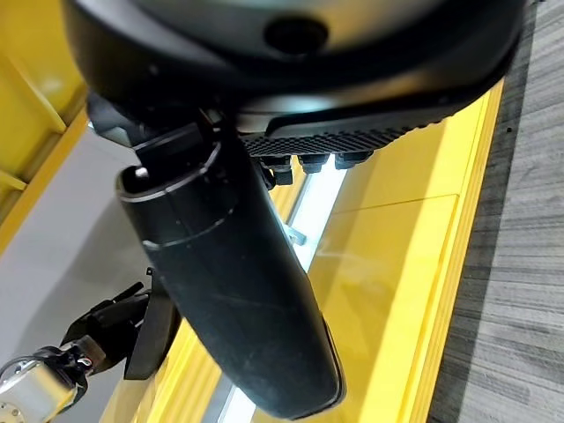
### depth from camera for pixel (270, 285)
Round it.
Roughly 6 centimetres from the viewpoint.

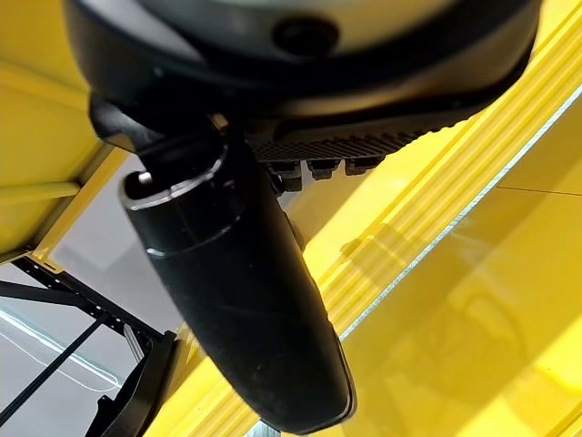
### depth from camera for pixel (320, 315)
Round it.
Roughly 8 centimetres from the viewpoint.

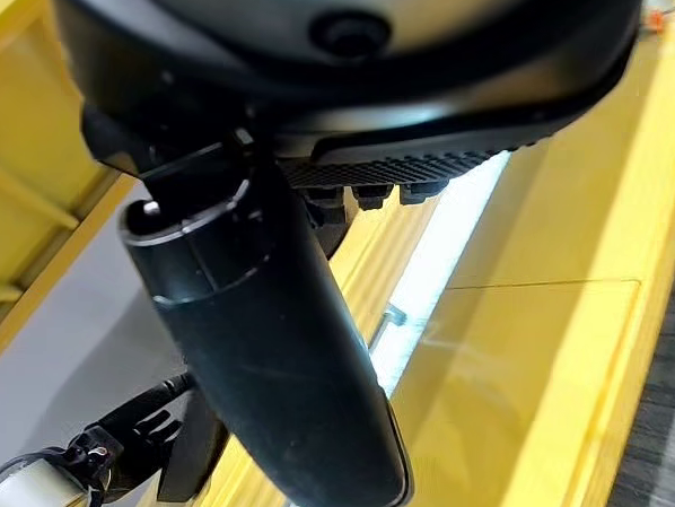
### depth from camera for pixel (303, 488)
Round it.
Roughly 7 centimetres from the viewpoint.

